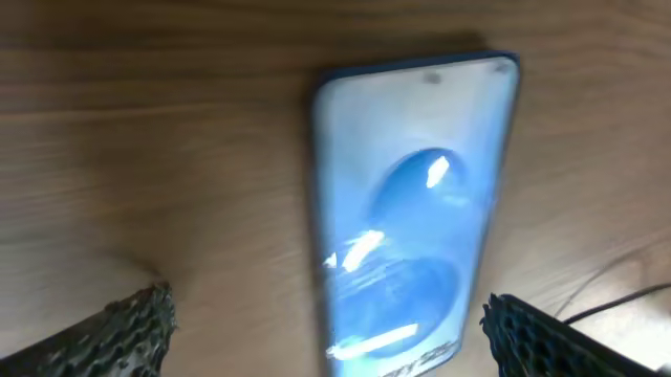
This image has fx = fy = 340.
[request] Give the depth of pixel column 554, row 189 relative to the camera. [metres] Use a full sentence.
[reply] Pixel column 554, row 189 lies at roughly 0.184 metres from the camera.
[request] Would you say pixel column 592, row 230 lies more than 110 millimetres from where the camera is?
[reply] Yes.
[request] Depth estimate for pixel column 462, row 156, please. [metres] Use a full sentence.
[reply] The range from the camera to pixel column 462, row 156 is 0.124 metres.
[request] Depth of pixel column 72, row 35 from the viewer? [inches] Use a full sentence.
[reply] Seen from the camera, pixel column 72, row 35 lies at a depth of 2.9 inches.
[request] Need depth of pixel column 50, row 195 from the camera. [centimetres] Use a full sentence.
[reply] The camera sees pixel column 50, row 195 at a depth of 8.3 centimetres.
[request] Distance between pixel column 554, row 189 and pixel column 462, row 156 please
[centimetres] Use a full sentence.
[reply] distance from pixel column 554, row 189 to pixel column 462, row 156 is roughly 9.4 centimetres
